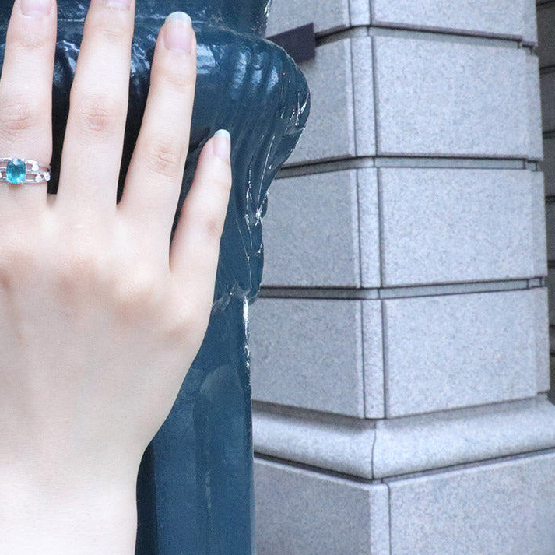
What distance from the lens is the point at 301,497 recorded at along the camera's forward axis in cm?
498

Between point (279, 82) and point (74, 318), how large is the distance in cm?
38

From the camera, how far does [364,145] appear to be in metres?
4.75

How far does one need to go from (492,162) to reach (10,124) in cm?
476

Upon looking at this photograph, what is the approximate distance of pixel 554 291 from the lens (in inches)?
405

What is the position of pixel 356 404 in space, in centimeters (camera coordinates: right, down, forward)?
(38, 62, 477)

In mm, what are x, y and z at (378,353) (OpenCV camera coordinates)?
(488, 369, 4763)

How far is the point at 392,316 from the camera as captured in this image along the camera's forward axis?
15.7 ft

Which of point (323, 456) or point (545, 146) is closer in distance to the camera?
point (323, 456)

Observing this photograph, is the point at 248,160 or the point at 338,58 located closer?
the point at 248,160

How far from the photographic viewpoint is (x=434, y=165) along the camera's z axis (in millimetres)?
5001

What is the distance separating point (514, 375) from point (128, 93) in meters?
4.79

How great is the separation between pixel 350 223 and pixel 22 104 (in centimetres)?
409

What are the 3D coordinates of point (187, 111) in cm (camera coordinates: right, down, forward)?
(-7, -13, 79)

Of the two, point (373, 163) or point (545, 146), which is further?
point (545, 146)

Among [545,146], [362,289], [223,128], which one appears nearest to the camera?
[223,128]

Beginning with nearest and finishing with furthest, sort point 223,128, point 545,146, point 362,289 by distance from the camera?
point 223,128 < point 362,289 < point 545,146

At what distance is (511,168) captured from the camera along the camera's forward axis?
536 centimetres

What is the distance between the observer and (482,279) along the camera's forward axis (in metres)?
5.16

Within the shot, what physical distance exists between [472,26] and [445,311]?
1.48 metres

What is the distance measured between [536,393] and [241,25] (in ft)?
15.6

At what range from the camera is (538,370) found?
18.2ft

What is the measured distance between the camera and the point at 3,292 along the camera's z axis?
71 cm
